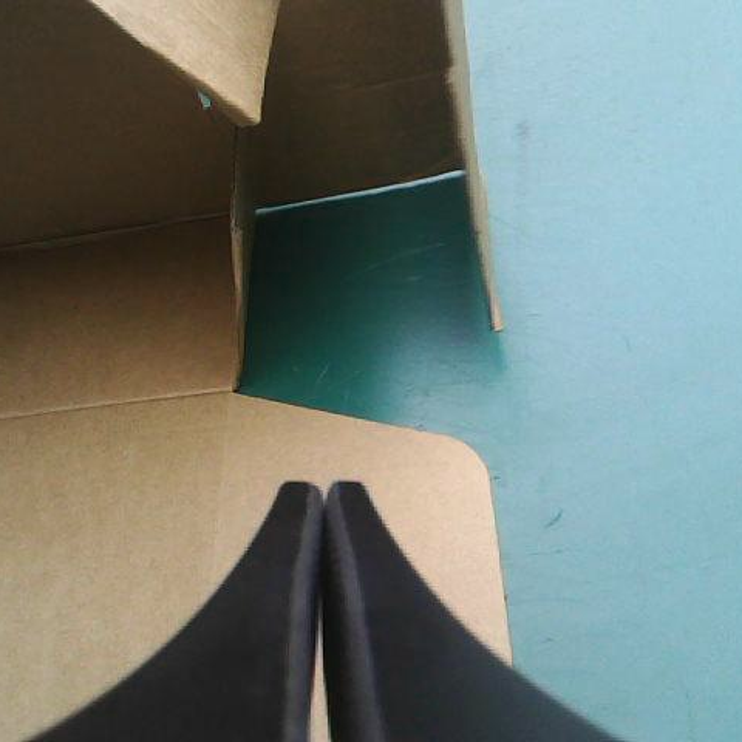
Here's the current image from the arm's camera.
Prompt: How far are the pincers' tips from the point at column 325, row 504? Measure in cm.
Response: 1.5cm.

